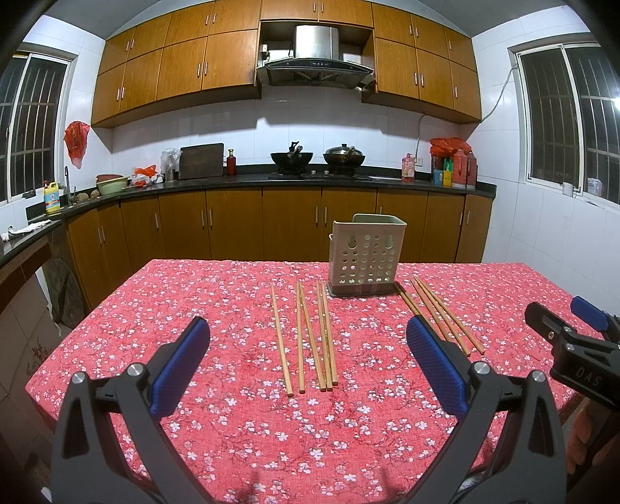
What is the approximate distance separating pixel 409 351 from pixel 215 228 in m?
1.475

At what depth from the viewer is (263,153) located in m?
1.901

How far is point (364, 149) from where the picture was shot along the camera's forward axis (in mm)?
1960

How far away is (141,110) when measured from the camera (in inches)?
55.04

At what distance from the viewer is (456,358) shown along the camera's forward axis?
7.4 centimetres

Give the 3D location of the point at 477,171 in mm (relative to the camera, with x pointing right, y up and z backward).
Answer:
(1626, 781, -1781)

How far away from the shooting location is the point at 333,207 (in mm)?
1544

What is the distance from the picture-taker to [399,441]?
170mm

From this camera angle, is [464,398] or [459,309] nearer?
[464,398]

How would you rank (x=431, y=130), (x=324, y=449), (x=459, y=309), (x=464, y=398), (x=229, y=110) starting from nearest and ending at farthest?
(x=464, y=398) < (x=324, y=449) < (x=459, y=309) < (x=229, y=110) < (x=431, y=130)

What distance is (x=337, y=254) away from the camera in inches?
16.24

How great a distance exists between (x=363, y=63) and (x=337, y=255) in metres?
2.109

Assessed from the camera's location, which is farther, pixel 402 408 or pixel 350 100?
pixel 350 100

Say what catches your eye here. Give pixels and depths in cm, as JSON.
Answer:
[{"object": "dark kitchen counter", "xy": [251, 180], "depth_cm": 150.5}, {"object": "red floral tablecloth", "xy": [240, 427], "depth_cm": 18.8}, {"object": "beige perforated utensil holder", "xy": [366, 256], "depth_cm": 41.8}]

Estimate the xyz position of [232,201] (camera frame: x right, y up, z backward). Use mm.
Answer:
(-498, 331, -1466)

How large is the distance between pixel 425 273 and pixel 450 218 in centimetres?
141.8

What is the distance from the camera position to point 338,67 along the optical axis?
1320 mm

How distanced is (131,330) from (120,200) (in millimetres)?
1643
